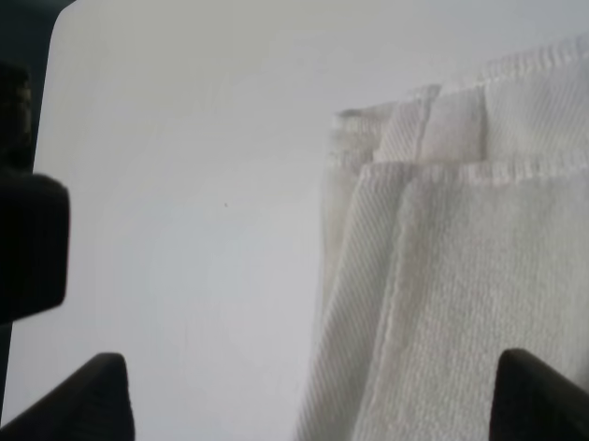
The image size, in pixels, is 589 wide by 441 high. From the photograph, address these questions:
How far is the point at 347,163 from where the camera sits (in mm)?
225

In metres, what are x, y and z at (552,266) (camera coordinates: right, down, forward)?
(0.068, 0.012, 0.151)

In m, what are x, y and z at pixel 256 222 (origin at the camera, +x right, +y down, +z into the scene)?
(-0.017, 0.001, 0.258)

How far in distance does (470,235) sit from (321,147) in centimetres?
8.8

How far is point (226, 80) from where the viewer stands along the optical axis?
0.300 meters

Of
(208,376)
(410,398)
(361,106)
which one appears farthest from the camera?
(208,376)

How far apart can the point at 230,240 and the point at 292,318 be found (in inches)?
2.29

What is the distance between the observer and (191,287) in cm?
30.0

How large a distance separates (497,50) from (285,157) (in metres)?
0.100

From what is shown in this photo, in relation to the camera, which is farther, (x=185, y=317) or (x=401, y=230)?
(x=185, y=317)

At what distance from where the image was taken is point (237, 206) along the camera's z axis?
27.1cm

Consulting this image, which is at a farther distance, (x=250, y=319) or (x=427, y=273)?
(x=250, y=319)

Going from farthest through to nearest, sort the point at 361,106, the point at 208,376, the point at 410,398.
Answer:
the point at 208,376 → the point at 361,106 → the point at 410,398

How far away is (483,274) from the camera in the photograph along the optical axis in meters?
0.163

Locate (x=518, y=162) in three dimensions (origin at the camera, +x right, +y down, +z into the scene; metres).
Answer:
(0.063, -0.016, 0.162)

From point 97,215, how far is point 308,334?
24.0 cm

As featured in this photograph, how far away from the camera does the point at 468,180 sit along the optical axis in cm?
17.1

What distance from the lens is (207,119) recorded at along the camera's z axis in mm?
310

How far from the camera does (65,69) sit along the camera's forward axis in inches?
19.75

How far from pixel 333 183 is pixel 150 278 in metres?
0.153

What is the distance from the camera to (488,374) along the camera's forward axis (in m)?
0.160

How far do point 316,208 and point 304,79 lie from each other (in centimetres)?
5.9
